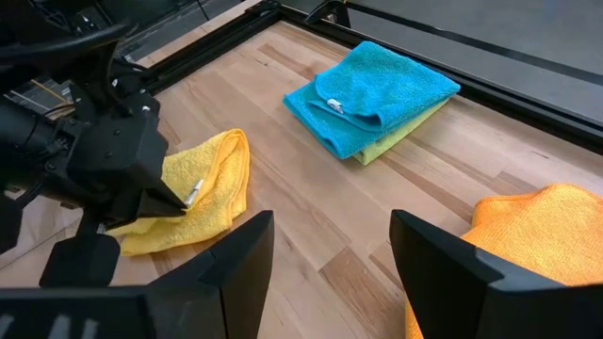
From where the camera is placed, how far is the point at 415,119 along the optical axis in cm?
35.4

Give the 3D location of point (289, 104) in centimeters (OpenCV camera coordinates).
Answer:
(-2.4, -8.9, 41.0)

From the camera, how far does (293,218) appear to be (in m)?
0.330

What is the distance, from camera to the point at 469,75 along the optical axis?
0.382 m

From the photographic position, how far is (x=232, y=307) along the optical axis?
0.208 ft

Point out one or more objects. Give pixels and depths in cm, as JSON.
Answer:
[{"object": "lime green towel", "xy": [400, 132], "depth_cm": 35.7}]

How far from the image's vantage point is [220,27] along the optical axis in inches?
25.59

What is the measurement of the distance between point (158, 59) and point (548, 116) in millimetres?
694

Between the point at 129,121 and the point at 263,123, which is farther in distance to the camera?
the point at 263,123

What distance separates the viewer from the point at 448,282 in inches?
2.78

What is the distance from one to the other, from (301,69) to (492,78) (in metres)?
1.548

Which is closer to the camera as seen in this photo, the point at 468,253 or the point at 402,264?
the point at 468,253

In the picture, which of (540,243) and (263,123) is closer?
(540,243)

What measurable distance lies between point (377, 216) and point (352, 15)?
2.509 m

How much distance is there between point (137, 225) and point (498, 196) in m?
0.372

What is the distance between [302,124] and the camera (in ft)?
1.389

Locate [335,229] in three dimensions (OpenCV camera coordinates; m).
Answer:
(0.029, 0.060, 0.311)

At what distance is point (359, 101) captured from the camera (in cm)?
37.3
